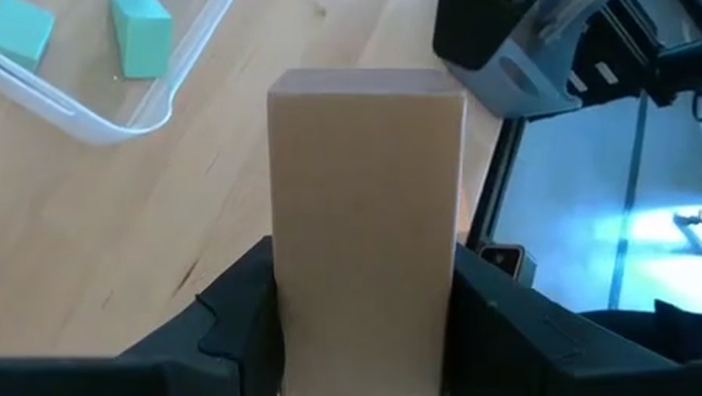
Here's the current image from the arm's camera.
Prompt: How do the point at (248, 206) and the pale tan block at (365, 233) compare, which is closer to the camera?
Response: the pale tan block at (365, 233)

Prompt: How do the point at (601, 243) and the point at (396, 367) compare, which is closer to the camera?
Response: the point at (396, 367)

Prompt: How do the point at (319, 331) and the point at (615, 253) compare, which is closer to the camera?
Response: the point at (319, 331)

